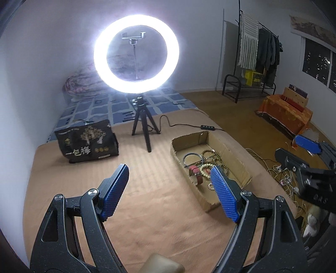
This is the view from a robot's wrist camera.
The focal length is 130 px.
**Okay, pixel x=122, y=203 versus the jewelry seen at x=204, y=165: which one's closer to the camera?
a. pixel x=122, y=203
b. the jewelry seen at x=204, y=165**
a. pixel x=122, y=203

**Okay, pixel x=245, y=34 versus pixel x=239, y=223: which one's closer to the camera?
a. pixel x=245, y=34
b. pixel x=239, y=223**
b. pixel x=239, y=223

**Okay, pixel x=189, y=201 versus pixel x=66, y=70: which one's closer to the camera?
a. pixel x=66, y=70
b. pixel x=189, y=201**
b. pixel x=189, y=201

**Okay, pixel x=206, y=138 versus pixel x=95, y=135: which one's closer to the camera?
a. pixel x=206, y=138
b. pixel x=95, y=135**
b. pixel x=95, y=135

